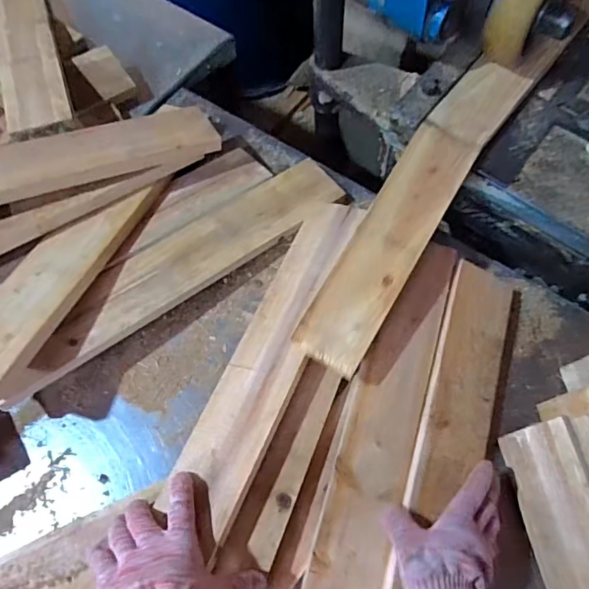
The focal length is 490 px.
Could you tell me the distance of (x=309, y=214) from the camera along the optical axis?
0.69m

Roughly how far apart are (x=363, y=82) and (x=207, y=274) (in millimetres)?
358

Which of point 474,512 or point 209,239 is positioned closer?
point 474,512

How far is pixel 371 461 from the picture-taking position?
0.51 metres

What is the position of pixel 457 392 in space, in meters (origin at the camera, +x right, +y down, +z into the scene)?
(0.187, 0.113, 0.539)

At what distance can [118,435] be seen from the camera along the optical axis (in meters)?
0.57

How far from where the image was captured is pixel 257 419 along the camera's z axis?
501 mm

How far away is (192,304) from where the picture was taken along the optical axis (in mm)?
653

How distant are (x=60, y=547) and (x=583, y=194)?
710 mm

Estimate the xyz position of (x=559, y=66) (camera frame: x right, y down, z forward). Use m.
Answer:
(0.358, -0.297, 0.698)

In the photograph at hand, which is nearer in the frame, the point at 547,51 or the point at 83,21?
the point at 547,51

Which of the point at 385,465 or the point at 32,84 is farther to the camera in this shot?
the point at 32,84

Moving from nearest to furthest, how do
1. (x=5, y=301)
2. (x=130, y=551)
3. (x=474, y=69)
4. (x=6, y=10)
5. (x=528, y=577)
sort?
(x=130, y=551)
(x=528, y=577)
(x=5, y=301)
(x=474, y=69)
(x=6, y=10)

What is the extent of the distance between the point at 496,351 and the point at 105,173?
523mm

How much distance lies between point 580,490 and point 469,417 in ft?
0.43

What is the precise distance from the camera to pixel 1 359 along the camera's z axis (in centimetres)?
51.4

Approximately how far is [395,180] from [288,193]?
166 millimetres

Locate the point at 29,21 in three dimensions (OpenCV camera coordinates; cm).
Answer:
(-39.3, -39.6, 84.0)

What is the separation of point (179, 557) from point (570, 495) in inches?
15.24

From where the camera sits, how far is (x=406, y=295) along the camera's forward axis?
0.58m

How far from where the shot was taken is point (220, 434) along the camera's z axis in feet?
1.64

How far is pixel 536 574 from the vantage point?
0.47 meters

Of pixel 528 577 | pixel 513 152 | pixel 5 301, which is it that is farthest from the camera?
pixel 513 152
